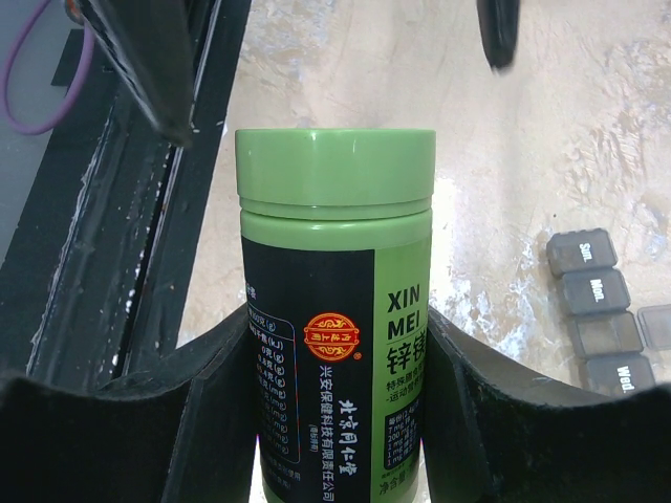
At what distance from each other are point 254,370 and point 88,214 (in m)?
0.291

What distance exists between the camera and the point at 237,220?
32.8 cm

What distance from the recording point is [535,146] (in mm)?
330

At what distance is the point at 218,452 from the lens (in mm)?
86

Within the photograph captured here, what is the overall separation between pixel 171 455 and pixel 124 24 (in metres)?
0.103

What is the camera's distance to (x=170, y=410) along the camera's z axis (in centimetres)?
6.2

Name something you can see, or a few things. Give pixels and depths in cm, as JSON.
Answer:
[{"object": "green bottle", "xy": [333, 315], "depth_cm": 9.1}]

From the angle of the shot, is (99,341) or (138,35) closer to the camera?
(138,35)

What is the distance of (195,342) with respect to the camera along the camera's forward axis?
0.099 m

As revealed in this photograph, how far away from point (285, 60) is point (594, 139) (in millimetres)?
273

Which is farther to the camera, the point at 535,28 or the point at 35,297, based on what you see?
the point at 535,28

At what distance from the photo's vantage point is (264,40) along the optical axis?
384 mm

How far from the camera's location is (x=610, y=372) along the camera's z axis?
25.3 centimetres

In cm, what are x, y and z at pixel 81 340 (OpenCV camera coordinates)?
(-19.4, 6.1, 30.2)

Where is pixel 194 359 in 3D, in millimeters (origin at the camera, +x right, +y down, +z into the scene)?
(-32, 22, 88)

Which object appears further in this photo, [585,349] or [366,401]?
[585,349]

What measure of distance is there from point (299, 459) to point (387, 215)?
65 mm

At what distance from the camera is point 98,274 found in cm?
31.7
